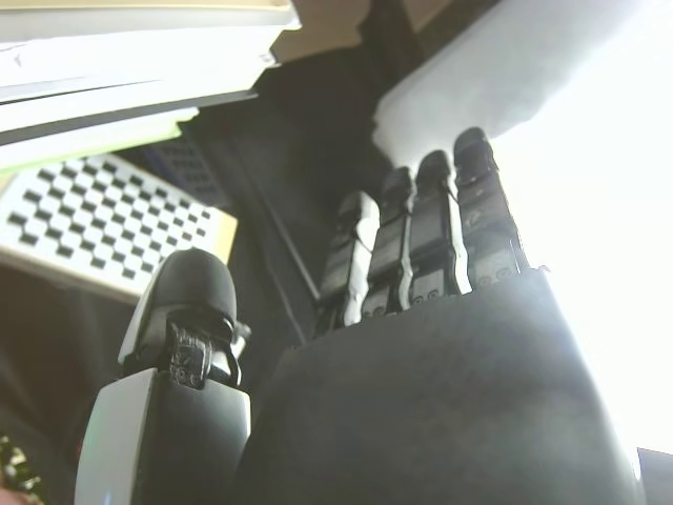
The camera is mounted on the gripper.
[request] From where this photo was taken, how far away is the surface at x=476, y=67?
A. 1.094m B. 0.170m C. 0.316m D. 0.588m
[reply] D
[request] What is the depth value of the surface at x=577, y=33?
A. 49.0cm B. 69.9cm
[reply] A
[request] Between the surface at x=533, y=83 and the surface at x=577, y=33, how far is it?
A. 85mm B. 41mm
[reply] A
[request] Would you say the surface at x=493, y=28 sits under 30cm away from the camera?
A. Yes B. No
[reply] B
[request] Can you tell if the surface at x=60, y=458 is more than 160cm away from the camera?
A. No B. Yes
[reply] A
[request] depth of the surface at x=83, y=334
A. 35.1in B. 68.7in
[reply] A
